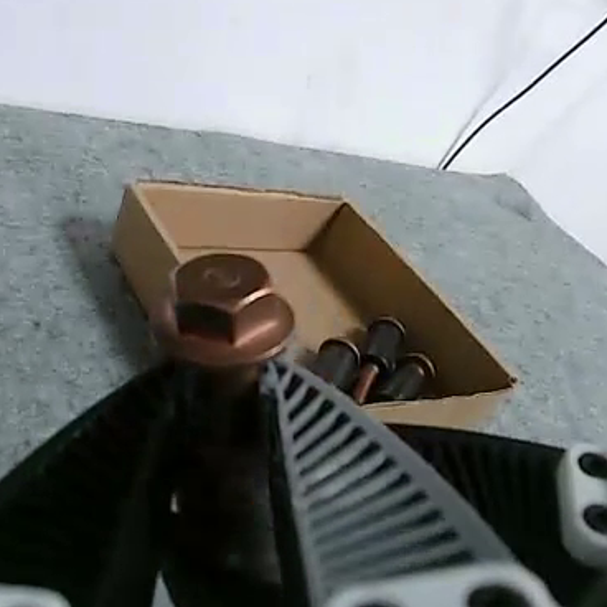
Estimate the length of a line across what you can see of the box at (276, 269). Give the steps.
True size ≈ 21.0 cm
Opposite edges: (124, 199), (513, 380)
Size in the image = √((513 - 124)² + (380 - 199)²) = 429 px
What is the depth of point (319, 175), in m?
0.59
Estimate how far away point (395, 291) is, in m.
0.42
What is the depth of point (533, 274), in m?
0.59
